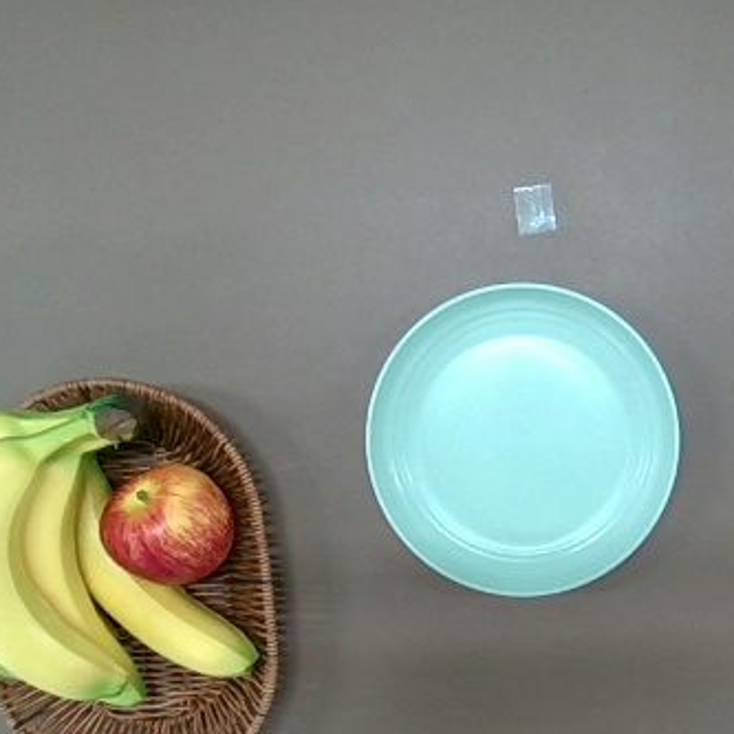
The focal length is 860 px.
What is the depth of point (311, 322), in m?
0.561
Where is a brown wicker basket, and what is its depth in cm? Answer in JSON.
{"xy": [197, 721], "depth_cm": 58.7}
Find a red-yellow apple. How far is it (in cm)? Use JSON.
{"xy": [166, 523], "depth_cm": 51.0}
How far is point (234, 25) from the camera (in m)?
0.543
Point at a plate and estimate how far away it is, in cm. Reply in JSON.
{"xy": [523, 417], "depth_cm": 55.4}
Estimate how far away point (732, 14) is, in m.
0.522
